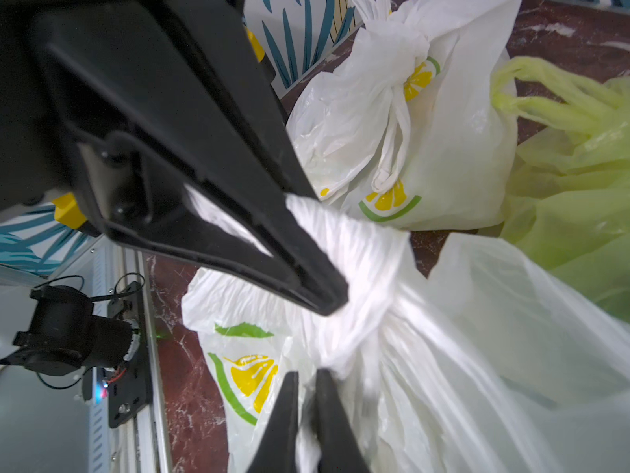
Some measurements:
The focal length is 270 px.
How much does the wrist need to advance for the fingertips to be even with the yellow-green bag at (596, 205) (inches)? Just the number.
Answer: 2.6
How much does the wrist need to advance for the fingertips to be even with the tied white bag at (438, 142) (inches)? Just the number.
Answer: 6.7
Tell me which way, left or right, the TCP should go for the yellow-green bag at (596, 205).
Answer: right
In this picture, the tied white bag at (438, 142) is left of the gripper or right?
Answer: right
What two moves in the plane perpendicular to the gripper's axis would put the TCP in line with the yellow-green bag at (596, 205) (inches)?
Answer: right by 5.8 / up by 1.5
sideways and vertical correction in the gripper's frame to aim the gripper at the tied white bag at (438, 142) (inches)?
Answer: right by 4.3 / up by 2.0
